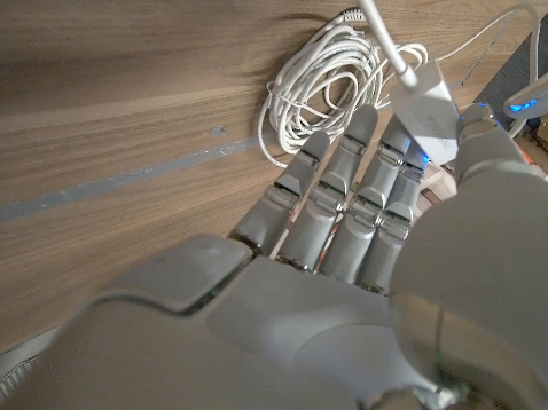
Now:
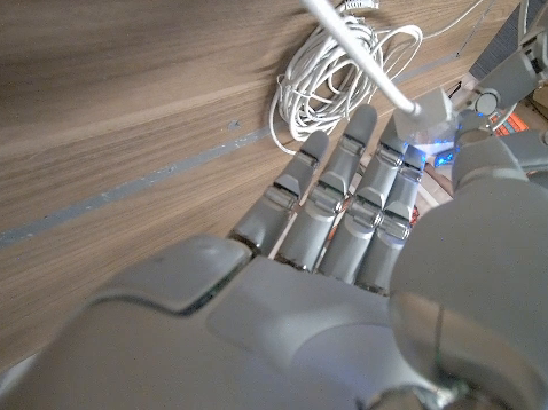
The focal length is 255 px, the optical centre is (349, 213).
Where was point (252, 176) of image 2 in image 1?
[240, 188]
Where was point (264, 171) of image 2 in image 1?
[252, 183]
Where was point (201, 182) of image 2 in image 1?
[180, 189]
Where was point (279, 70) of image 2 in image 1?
[270, 77]
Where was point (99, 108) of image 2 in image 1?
[56, 94]
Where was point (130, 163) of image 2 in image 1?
[95, 160]
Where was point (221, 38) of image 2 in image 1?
[205, 34]
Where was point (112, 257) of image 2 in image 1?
[74, 263]
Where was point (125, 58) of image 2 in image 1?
[88, 42]
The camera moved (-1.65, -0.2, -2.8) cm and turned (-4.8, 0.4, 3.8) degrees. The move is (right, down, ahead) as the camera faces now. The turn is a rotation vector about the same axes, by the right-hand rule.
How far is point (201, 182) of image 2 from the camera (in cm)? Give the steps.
In image 1: (180, 189)
Lens distortion: small
Corrected for the turn = (180, 189) rotated by (4.8, -0.4, -3.8) degrees = (174, 179)
Disparity in x = 174 − 201 = -27 px
Pixels from centre = 174 − 349 = -175 px
Depth = (focal length × move right − pixels from centre × move ahead) / disparity = (255 × (-1.65) − (-175) × (-2.8)) / (-27) = (-420.75 − 490) / (-27) = -910.75 / (-27) = 33.7 cm
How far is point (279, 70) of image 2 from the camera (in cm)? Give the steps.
In image 1: (270, 77)
Lens distortion: small, but non-square pixels can throw off triangulation
Estimated depth ≈ 29.0 cm
